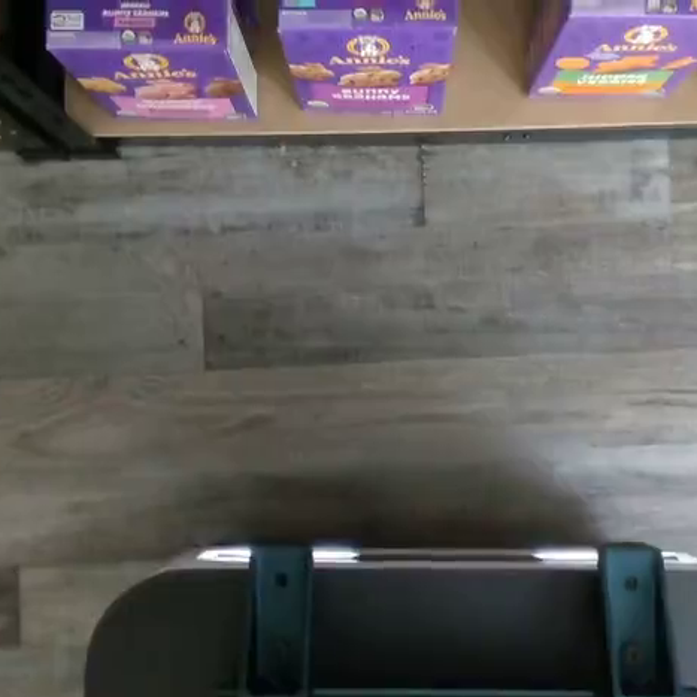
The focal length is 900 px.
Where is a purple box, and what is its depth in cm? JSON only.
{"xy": [372, 58], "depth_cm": 75.0}
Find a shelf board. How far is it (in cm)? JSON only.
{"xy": [488, 100], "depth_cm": 89.8}
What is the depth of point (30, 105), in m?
0.79
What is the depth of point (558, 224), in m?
0.96
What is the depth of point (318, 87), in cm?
81.8
